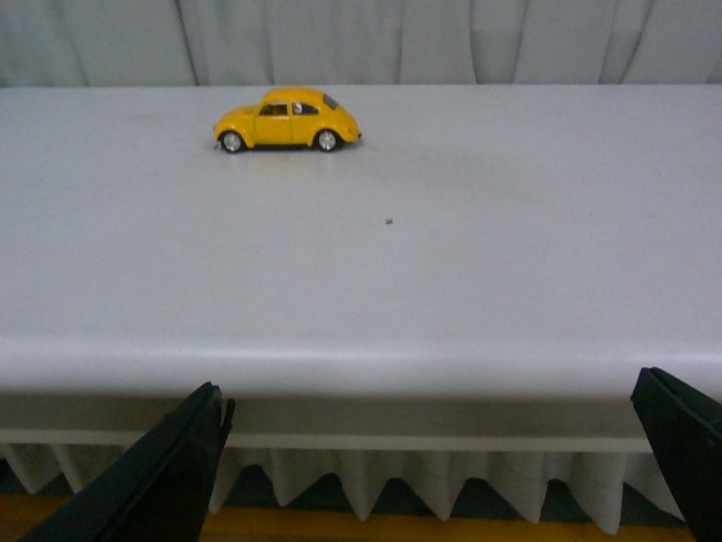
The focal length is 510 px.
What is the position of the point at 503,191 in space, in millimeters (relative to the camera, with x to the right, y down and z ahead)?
(108, -60, 385)

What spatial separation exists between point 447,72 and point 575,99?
6.01 inches

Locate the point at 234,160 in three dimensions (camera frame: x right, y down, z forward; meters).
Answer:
(-0.107, -0.094, 0.438)

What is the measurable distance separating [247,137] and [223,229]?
0.138 metres

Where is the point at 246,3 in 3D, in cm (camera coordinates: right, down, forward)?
(-12.8, -29.9, 56.9)

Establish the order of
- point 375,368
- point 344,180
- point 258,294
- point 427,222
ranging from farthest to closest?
point 344,180, point 427,222, point 258,294, point 375,368

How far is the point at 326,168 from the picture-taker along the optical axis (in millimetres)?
421

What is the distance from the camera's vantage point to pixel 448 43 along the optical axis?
57.6cm

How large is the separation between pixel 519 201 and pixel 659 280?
116 mm

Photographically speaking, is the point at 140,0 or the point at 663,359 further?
the point at 140,0

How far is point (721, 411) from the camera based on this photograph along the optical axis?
0.269ft

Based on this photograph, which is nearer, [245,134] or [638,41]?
[245,134]

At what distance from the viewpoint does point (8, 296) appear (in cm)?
27.8

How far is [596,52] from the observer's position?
22.60 inches

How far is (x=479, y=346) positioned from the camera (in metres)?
0.237

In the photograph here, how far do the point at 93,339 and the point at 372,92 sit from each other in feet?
1.509

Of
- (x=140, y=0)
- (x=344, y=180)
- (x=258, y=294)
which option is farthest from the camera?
(x=140, y=0)

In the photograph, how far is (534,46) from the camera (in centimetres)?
57.4

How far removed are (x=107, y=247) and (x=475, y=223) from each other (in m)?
0.236

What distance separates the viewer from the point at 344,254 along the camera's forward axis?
30.7 centimetres

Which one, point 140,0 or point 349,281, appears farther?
point 140,0

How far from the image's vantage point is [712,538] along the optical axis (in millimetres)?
80

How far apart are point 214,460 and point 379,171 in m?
0.341
